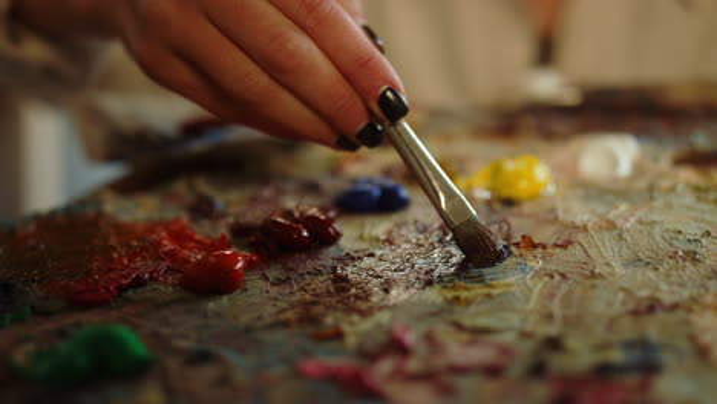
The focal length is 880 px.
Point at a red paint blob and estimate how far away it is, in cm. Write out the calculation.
Position in the image: (291, 230)
Opposite edges: (233, 236), (336, 227)
Size in the image = sqrt((336 - 233)^2 + (236 - 227)^2) = 103 px
Actual size ≈ 3.6 cm
Distance = focal length * actual size / size in the image = 880 * 3.6 / 103 = 30.8 cm
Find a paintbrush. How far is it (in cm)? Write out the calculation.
Position in the image: (441, 188)
Opposite edges: (380, 97), (494, 265)
Size in the image = sqrt((494 - 380)^2 + (265 - 97)^2) = 203 px
Actual size ≈ 6.7 cm
Distance = focal length * actual size / size in the image = 880 * 6.7 / 203 = 29.0 cm
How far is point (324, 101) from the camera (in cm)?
30.7
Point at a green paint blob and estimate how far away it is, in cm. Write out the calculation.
Position in the image: (89, 357)
Opposite edges: (16, 372), (144, 346)
Size in the image = sqrt((144 - 16)^2 + (372 - 346)^2) = 131 px
Actual size ≈ 3.3 cm
Distance = focal length * actual size / size in the image = 880 * 3.3 / 131 = 22.2 cm
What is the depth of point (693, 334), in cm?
22.8
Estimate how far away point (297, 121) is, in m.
0.32
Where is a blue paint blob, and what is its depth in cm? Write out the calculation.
Position in the image: (374, 196)
Opposite edges: (339, 196), (409, 195)
Size in the image = sqrt((409 - 339)^2 + (196 - 195)^2) = 70 px
Actual size ≈ 2.8 cm
Distance = focal length * actual size / size in the image = 880 * 2.8 / 70 = 35.2 cm
